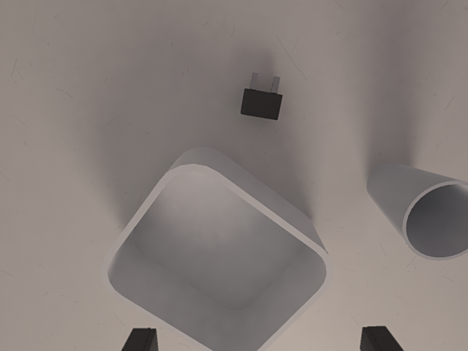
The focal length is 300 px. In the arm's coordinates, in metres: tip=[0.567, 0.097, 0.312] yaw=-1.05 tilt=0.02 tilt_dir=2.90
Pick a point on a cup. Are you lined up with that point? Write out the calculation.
Cup: at (429, 216)
Going straight down, the gripper lands at: (247, 186)
Offset right in the image ≈ 0.182 m
Offset up in the image ≈ -0.017 m
Image right, in the arm's axes = (cos(yaw), sin(yaw)) = (cos(-1.05), sin(-1.05)) = (0.498, -0.867)
Image up, in the arm's axes = (-sin(yaw), cos(yaw)) = (0.867, 0.498)
Move = offset right * image right + offset up * image up = 0.182 * (0.498, -0.867) + (-0.017) * (0.867, 0.498) = (0.076, -0.166) m
New position = tip + move = (0.567, 0.097) + (0.076, -0.166) = (0.643, -0.069) m
Distance to move = sqrt(0.076^2 + (-0.166)^2) = 0.183 m
Lined up (within 0.02 m)? 0.183 >= 0.02, so no
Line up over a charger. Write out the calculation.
Charger: at (262, 100)
Going straight down, the gripper lands at: (247, 186)
Offset right in the image ≈ 0.013 m
Offset up in the image ≈ 0.096 m
Image right, in the arm's axes = (cos(yaw), sin(yaw)) = (cos(-1.05), sin(-1.05)) = (0.498, -0.867)
Image up, in the arm's axes = (-sin(yaw), cos(yaw)) = (0.867, 0.498)
Move = offset right * image right + offset up * image up = 0.013 * (0.498, -0.867) + 0.096 * (0.867, 0.498) = (0.090, 0.037) m
New position = tip + move = (0.567, 0.097) + (0.090, 0.037) = (0.657, 0.134) m
Distance to move = sqrt(0.090^2 + 0.037^2) = 0.097 m
Lined up before the move (within 0.02 m)? 0.097 >= 0.02, so no
